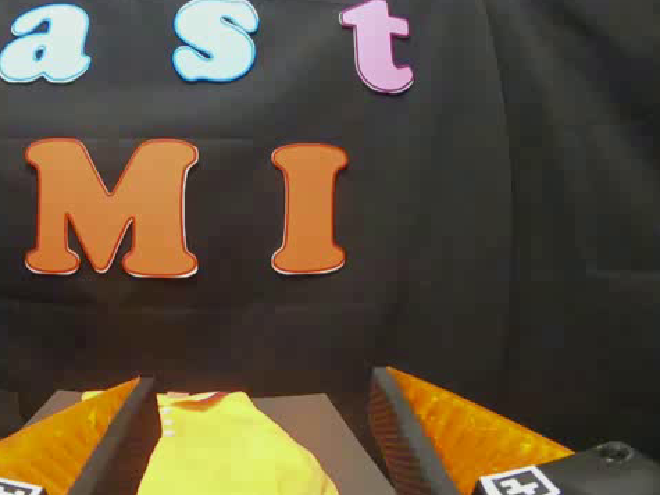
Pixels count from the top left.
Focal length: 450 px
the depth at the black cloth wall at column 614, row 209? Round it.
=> approximately 105 centimeters
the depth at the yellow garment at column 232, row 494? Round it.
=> approximately 38 centimeters
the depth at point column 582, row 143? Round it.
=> approximately 113 centimeters
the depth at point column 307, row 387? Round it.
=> approximately 112 centimeters
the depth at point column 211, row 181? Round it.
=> approximately 102 centimeters
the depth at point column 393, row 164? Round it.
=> approximately 120 centimeters
